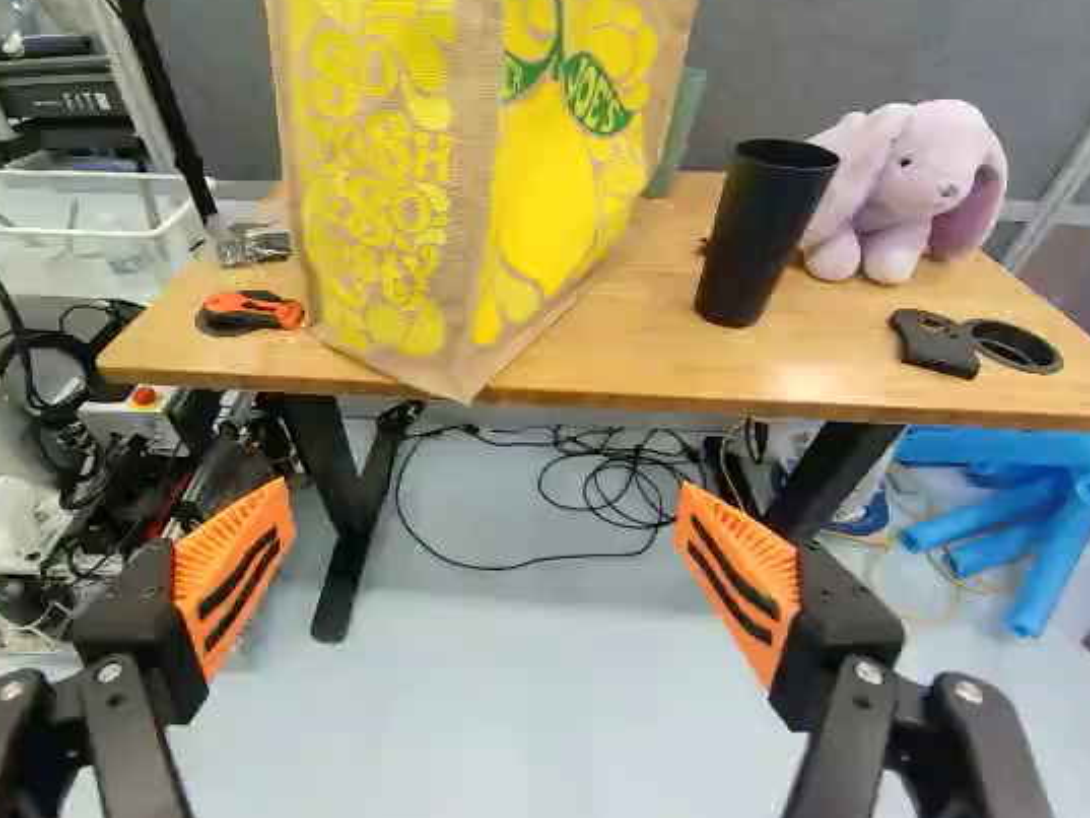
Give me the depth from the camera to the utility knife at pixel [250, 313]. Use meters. About 0.471 meters
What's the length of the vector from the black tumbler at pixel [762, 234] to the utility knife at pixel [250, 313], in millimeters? About 489 millimeters
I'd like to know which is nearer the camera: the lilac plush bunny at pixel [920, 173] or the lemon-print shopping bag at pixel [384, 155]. The lemon-print shopping bag
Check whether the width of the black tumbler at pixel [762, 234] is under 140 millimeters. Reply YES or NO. YES
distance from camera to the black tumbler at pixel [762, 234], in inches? About 17.5 inches
